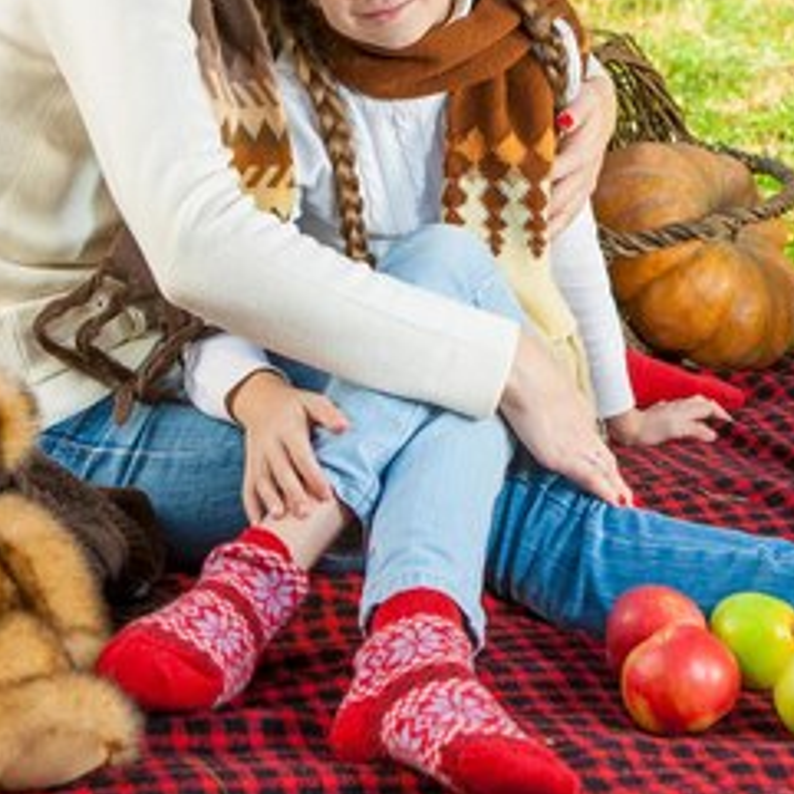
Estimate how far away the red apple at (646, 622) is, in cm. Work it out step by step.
Endpoints: (606, 658), (698, 605)
True size ≈ 15.1 cm
Size in the image = √((698 − 606)² + (658 − 605)²) = 106 px
Focal length ≈ 2590 px
Depth = focal length × true size ÷ size in the image = 2590 × 15.1 ÷ 106 = 369.0 cm
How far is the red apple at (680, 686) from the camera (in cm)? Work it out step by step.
Endpoints: (619, 680), (741, 680)
True size ≈ 16.7 cm
Size in the image = 741 − 619 = 122 px
Depth = focal length × true size ÷ size in the image = 2590 × 16.7 ÷ 122 = 354.5 cm
